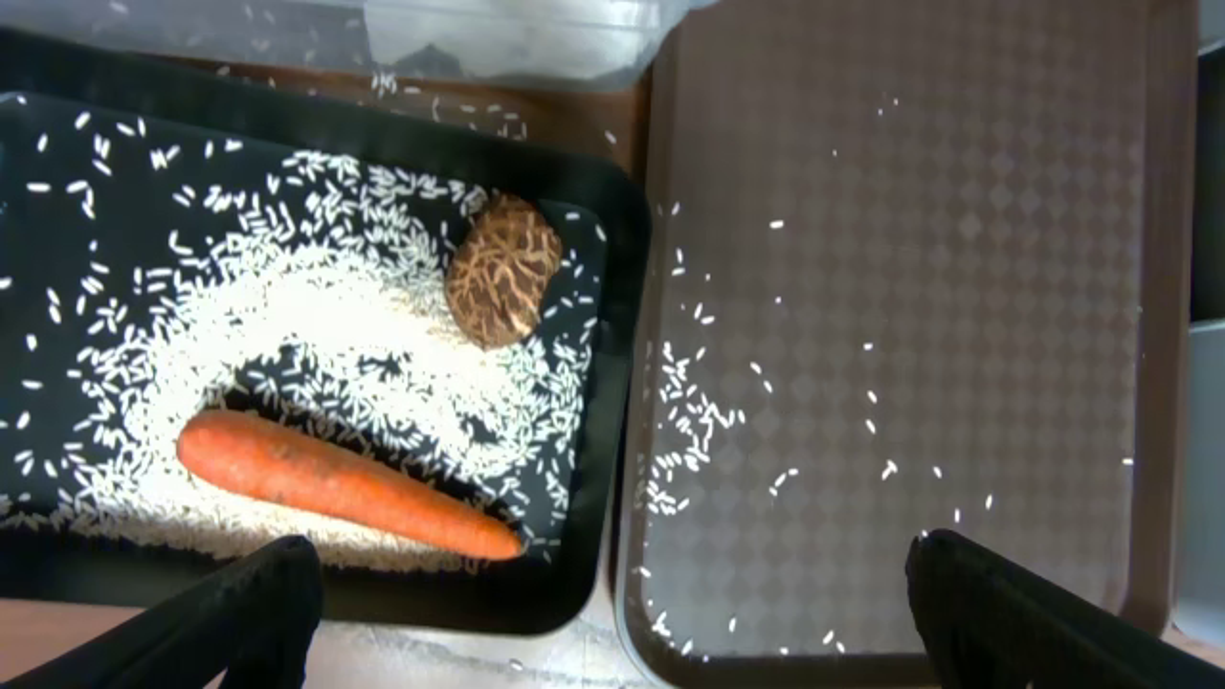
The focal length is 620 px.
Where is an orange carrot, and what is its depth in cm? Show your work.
Position in the image: (265, 462)
Opposite edges: (181, 436), (512, 531)
Apparent span = √((512 − 181)² + (531 − 436)²) = 344 px
Actual span ≈ 12.9 cm
Depth = focal length × actual span / apparent span = 620 × 12.9 / 344 = 23.2 cm
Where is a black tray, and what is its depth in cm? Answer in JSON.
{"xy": [521, 600], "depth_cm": 26.3}
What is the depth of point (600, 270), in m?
0.28
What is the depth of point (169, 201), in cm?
25.0
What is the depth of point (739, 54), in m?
0.30
